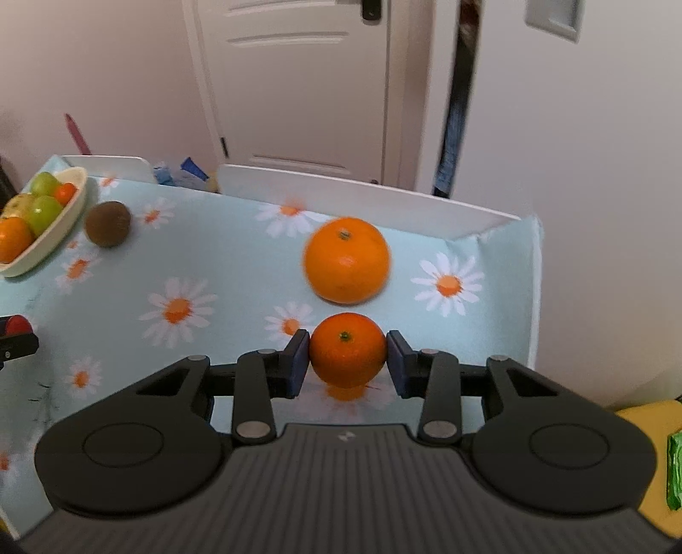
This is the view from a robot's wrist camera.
Input: Relative position in the image: is the brown kiwi right or left of the orange @ (346, 256)?
Output: Left
Input: Is the orange @ (346, 256) too wide for a 8.7 cm grip?
Output: No
